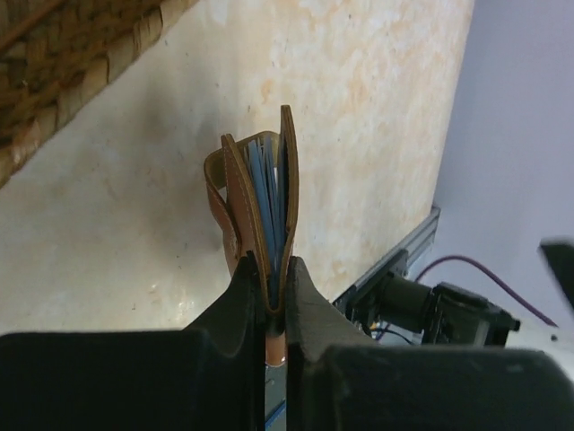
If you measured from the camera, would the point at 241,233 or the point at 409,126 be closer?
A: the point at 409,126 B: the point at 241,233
B

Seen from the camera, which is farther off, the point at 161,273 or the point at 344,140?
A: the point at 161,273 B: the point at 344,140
B

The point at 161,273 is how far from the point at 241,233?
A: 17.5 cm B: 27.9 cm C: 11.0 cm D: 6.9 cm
D

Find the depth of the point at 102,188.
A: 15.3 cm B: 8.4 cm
A

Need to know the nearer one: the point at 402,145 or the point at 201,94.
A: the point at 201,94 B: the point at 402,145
A

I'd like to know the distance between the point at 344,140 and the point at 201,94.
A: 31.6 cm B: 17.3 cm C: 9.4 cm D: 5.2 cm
B

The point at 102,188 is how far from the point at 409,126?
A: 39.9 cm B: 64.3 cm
A

